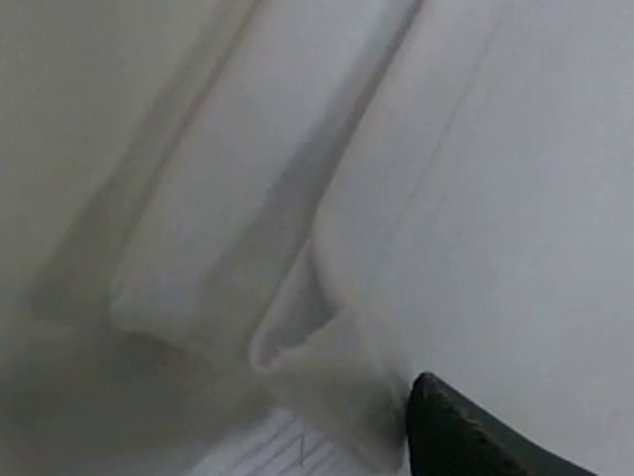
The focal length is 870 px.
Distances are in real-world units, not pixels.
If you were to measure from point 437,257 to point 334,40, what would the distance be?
0.047m

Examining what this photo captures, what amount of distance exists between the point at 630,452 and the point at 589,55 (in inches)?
3.47

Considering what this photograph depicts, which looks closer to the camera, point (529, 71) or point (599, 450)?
point (529, 71)

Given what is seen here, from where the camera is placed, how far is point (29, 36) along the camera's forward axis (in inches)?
5.50

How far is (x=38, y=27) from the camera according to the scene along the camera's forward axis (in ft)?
0.459

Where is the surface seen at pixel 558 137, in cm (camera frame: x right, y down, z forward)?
(4.7, -2.0, 17.9)

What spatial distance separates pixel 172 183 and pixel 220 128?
0.042 ft

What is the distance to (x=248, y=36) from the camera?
0.502 ft

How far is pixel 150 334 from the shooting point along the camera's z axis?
0.154 m

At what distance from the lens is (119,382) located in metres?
0.153

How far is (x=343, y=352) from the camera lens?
167 millimetres

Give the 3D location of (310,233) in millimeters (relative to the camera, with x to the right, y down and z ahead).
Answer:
(-2, -1, 163)

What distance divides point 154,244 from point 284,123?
0.032 meters

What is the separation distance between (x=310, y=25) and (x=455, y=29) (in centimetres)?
2.9

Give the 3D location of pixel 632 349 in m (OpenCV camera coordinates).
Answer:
(0.068, 0.025, 0.194)

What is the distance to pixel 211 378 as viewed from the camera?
6.29 inches

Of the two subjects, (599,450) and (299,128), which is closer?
(299,128)

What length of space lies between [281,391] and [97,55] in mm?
70

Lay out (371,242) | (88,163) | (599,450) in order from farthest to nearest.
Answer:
(599,450) > (371,242) > (88,163)

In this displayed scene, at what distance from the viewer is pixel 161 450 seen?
0.158 metres

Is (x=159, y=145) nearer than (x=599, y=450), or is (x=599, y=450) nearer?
(x=159, y=145)

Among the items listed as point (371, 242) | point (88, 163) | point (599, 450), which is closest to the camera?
point (88, 163)

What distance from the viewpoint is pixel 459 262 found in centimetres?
17.5
